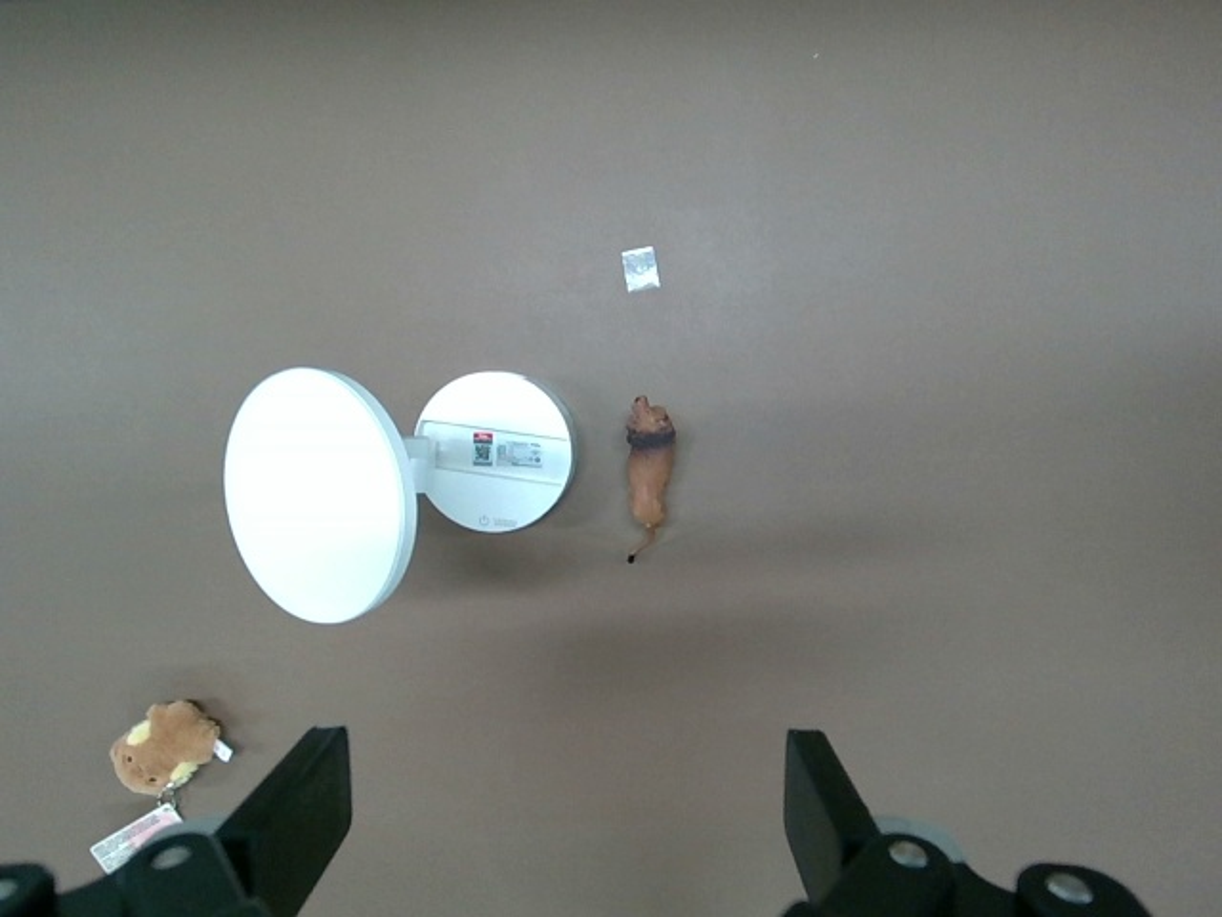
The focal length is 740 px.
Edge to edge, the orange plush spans 8.3 centimetres.
